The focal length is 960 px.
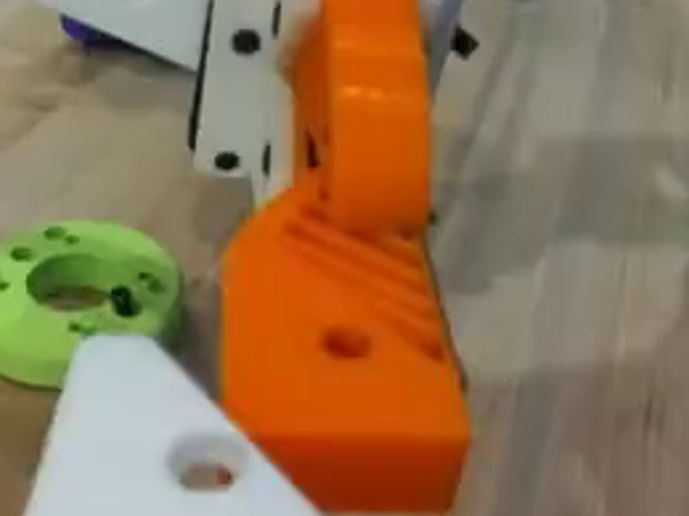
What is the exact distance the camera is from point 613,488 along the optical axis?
1.204 ft

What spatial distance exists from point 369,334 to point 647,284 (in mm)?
345

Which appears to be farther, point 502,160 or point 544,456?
point 502,160

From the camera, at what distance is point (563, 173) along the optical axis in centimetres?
54.5

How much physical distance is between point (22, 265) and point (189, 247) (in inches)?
3.26

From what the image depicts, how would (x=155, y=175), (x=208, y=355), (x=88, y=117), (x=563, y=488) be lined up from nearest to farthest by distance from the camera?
(x=563, y=488) → (x=208, y=355) → (x=155, y=175) → (x=88, y=117)

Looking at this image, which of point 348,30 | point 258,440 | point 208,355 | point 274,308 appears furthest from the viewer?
point 208,355

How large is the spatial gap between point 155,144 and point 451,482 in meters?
0.402

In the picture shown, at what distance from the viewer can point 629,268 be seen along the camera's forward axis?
0.480m

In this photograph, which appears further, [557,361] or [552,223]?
[552,223]

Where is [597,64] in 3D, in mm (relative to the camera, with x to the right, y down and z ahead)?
(174, -133, 664)

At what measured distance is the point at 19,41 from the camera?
59.7cm

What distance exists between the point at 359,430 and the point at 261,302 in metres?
0.030

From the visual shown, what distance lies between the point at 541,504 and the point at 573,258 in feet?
0.523

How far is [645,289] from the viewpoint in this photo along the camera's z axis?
18.41 inches

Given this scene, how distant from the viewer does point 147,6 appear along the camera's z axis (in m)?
0.282

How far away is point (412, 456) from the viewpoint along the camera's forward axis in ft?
0.466

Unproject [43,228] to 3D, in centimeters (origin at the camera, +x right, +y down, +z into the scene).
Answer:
(-13.1, -1.3, 41.7)

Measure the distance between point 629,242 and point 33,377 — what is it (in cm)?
30.0

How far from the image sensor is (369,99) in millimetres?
177

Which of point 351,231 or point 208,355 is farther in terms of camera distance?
point 208,355

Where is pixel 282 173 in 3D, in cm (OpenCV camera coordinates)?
(-1.6, -2.2, 25.1)

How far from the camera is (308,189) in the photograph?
0.613 feet
